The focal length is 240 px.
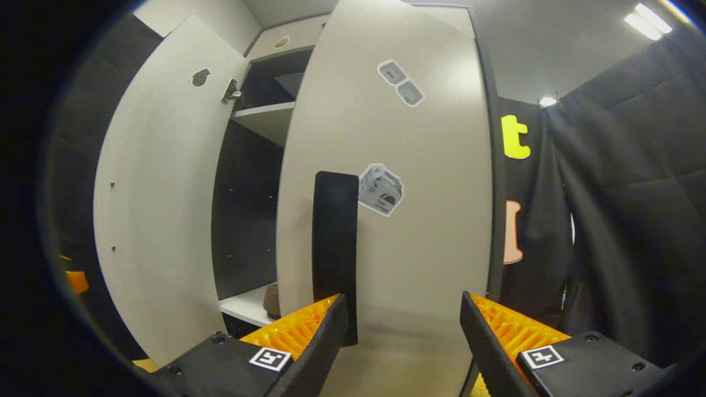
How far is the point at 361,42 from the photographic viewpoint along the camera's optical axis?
12.04 inches

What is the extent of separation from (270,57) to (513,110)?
1.132 meters

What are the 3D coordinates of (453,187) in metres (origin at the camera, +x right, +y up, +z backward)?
(0.122, 0.015, -0.273)

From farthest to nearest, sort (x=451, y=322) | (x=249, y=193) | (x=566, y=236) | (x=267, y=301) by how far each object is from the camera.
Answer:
(x=566, y=236)
(x=249, y=193)
(x=267, y=301)
(x=451, y=322)

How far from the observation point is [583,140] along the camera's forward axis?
0.592 m

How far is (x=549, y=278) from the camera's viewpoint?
695 millimetres

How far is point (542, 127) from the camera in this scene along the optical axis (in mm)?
864

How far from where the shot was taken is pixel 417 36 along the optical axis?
1.000 ft

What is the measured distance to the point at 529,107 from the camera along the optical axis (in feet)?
3.006

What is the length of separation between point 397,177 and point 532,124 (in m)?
1.097

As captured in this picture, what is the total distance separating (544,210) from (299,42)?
3.641 feet

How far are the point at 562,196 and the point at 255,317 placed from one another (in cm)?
116.8

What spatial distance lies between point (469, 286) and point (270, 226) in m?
0.519

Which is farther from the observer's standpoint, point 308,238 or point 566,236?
point 566,236

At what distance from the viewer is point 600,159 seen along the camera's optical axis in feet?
1.632

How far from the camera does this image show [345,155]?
11.05 inches

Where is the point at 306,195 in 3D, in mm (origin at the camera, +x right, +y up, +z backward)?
(-53, 3, -272)

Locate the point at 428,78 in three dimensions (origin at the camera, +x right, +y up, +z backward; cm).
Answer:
(10.0, 19.8, -29.1)

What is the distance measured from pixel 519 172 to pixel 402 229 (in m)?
0.906

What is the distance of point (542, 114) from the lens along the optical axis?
2.845 ft

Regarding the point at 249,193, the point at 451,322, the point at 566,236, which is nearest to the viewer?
the point at 451,322

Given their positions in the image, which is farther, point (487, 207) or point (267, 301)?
point (267, 301)

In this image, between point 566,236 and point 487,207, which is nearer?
point 487,207
